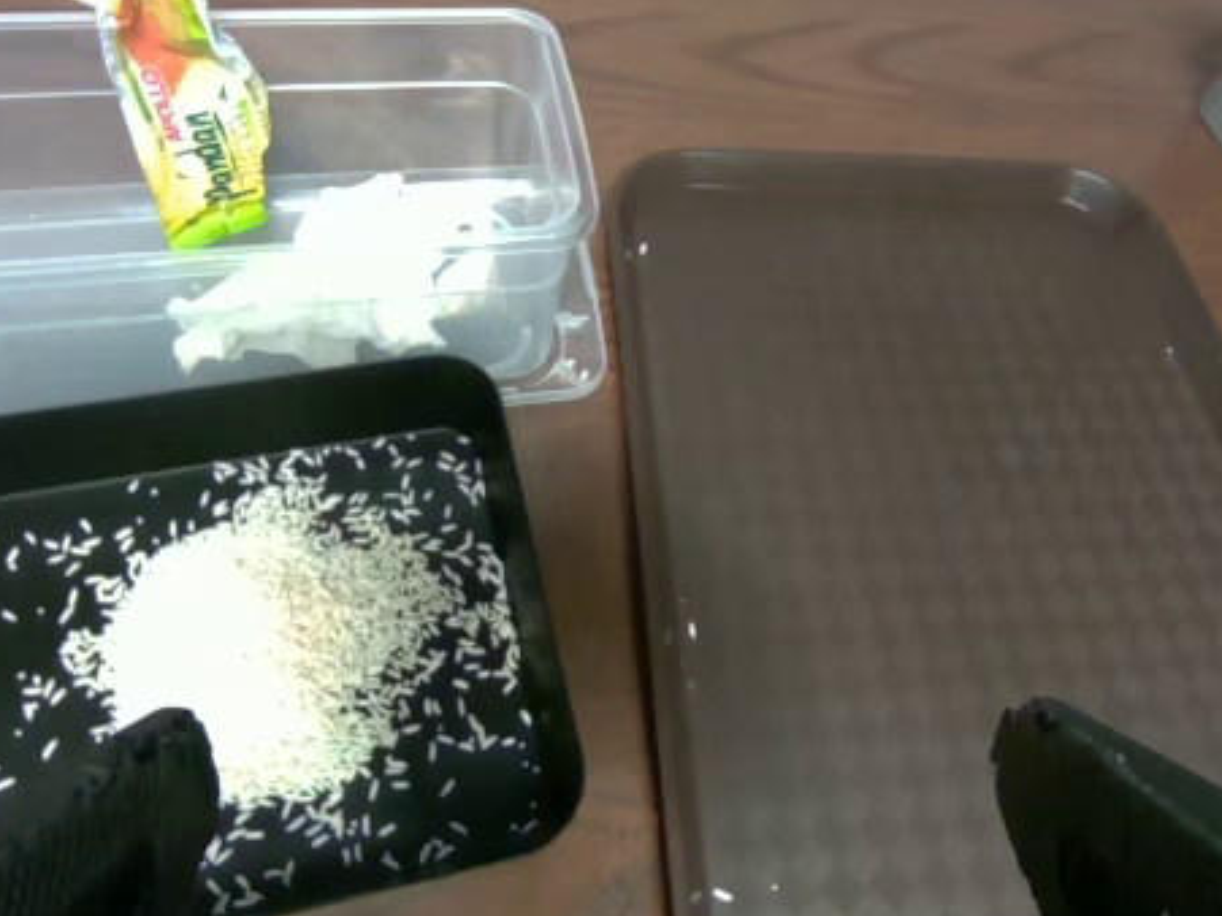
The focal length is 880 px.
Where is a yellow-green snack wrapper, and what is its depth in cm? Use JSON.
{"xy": [193, 96], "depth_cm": 36.4}
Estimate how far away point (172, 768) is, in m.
0.093
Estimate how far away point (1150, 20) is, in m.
0.597
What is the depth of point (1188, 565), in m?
0.382
